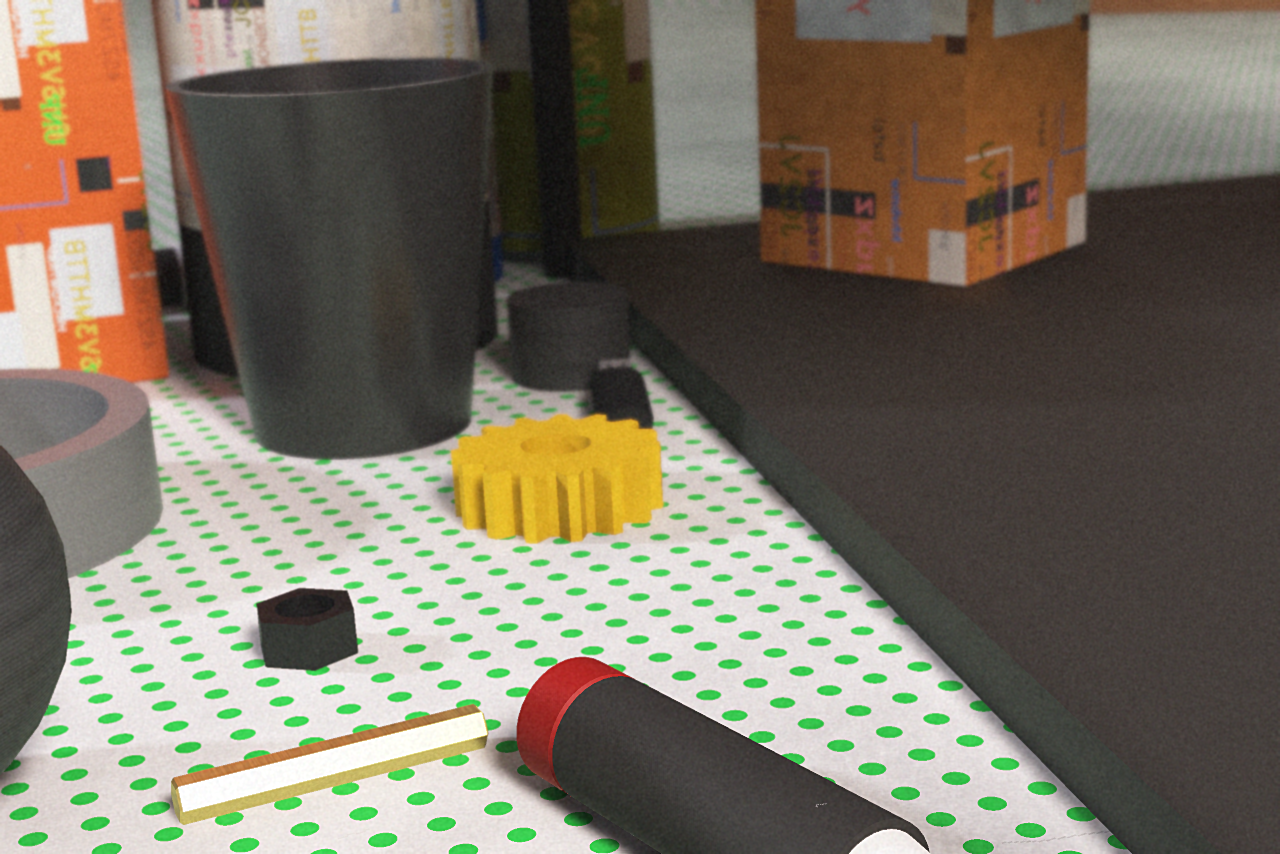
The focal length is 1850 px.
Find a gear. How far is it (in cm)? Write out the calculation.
Pixel: (557, 478)
Opposite edges: (453, 483), (661, 474)
Apparent span = sqrt((661 - 453)**2 + (483 - 474)**2) = 208 px
True span ~ 4.3 cm
Depth = focal length * true span / apparent span = 1850 * 4.3 / 208 = 38.2 cm
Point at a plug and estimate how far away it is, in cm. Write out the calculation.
Pixel: (621, 393)
Opposite edges: (592, 394), (647, 394)
Apparent span = 647 - 592 = 55 px
True span ~ 1.4 cm
Depth = focal length * true span / apparent span = 1850 * 1.4 / 55 = 47.1 cm
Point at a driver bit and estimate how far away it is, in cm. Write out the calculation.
Pixel: (327, 763)
Opposite edges: (173, 802), (486, 724)
Apparent span = sqrt((486 - 173)**2 + (802 - 724)**2) = 323 px
True span ~ 4.7 cm
Depth = focal length * true span / apparent span = 1850 * 4.7 / 323 = 26.9 cm
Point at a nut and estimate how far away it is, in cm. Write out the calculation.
Pixel: (307, 628)
Opposite edges: (259, 634), (355, 623)
Apparent span = sqrt((355 - 259)**2 + (634 - 623)**2) = 97 px
True span ~ 1.6 cm
Depth = focal length * true span / apparent span = 1850 * 1.6 / 97 = 30.5 cm
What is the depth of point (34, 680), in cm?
25.4
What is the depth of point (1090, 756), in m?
0.255
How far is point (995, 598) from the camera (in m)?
0.301
